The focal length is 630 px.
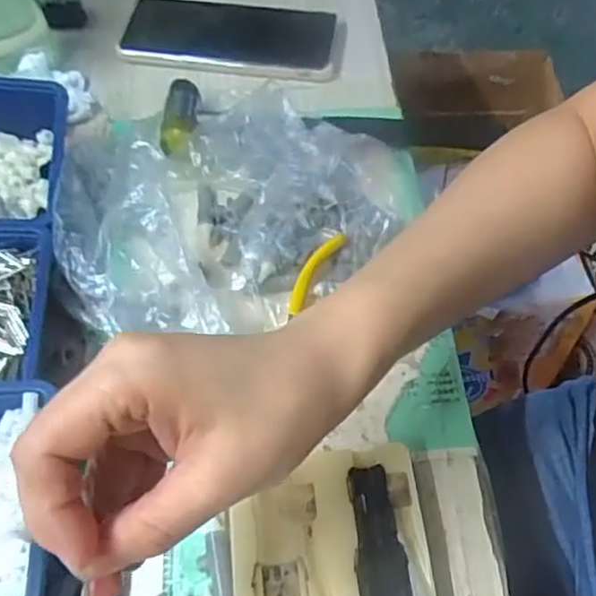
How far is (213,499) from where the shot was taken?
19.6cm

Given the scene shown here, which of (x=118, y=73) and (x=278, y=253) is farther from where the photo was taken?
(x=118, y=73)

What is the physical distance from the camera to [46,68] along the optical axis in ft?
1.576

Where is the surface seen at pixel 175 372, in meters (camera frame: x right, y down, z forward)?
(-0.036, 0.024, 0.196)

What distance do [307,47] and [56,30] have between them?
0.634ft

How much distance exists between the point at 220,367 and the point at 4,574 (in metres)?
0.156

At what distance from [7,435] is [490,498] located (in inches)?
9.30

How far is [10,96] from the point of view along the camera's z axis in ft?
1.406

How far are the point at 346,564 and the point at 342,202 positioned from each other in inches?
8.65

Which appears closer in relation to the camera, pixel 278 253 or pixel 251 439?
pixel 251 439

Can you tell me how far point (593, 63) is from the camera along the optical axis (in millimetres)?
1741

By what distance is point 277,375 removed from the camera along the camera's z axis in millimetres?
207

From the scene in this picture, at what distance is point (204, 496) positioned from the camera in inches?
7.68

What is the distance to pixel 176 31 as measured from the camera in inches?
21.80

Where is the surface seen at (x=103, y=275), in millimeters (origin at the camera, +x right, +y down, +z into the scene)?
(-99, -8, 348)

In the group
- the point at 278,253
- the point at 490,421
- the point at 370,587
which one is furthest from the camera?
the point at 490,421

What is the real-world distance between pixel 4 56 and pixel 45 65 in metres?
0.052

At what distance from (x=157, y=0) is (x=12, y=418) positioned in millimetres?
378

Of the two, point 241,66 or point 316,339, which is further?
point 241,66

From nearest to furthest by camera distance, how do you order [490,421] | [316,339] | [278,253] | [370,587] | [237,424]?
[237,424]
[316,339]
[370,587]
[278,253]
[490,421]

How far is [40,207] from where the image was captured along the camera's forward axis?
16.29 inches

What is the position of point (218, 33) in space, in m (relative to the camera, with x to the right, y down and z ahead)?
(-0.059, -0.210, 0.554)

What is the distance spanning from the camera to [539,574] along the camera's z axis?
397 mm
